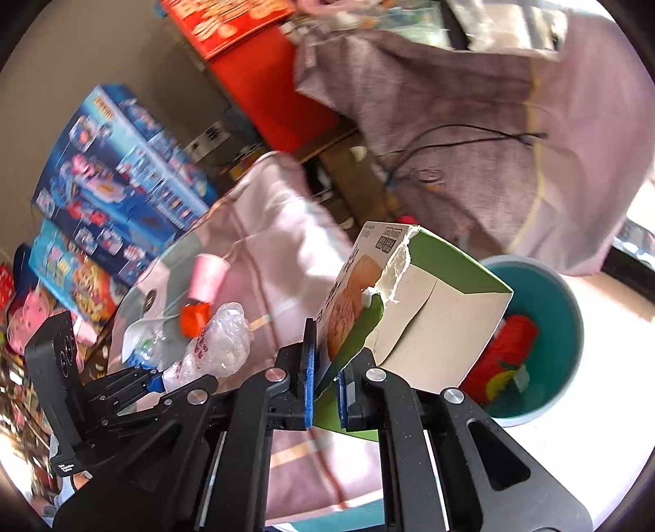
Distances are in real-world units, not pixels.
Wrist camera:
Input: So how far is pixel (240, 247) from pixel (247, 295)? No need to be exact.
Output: 116 millimetres
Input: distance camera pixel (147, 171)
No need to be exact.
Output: 474 millimetres
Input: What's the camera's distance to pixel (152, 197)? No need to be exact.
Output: 517 millimetres
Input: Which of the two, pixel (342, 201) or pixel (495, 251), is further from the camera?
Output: pixel (342, 201)
